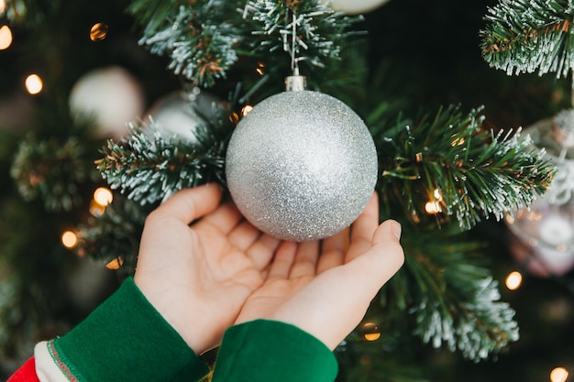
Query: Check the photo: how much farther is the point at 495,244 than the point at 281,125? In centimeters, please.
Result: 16.5
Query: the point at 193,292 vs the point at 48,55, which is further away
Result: point at 48,55
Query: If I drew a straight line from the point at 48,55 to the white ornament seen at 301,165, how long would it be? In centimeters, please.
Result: 26.6
